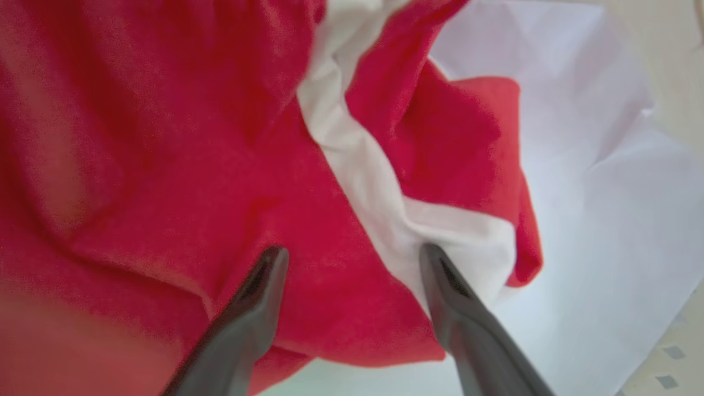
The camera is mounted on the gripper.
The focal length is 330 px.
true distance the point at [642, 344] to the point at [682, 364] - 62 millimeters
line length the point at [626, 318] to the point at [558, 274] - 89 millimeters
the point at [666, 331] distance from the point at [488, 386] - 343 millimeters
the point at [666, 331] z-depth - 275 millimeters
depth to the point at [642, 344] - 267 millimeters
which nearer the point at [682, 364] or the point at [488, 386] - the point at [488, 386]
